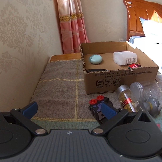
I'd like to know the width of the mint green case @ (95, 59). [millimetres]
53 millimetres.
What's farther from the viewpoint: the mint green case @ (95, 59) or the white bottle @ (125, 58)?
The mint green case.
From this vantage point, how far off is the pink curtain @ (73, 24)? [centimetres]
76.8 centimetres.
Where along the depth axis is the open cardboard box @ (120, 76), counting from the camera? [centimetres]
23.6 centimetres.
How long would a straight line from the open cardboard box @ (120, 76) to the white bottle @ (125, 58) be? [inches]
4.9 inches.
